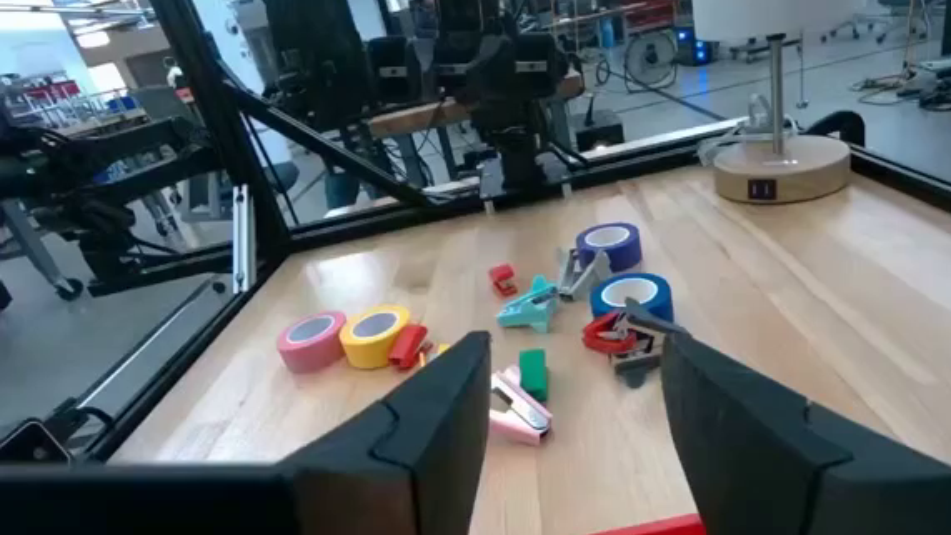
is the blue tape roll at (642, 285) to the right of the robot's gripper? Yes
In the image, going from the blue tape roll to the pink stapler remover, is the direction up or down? Down
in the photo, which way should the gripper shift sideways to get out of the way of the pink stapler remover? Right
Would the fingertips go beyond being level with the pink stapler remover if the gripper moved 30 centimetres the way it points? Yes
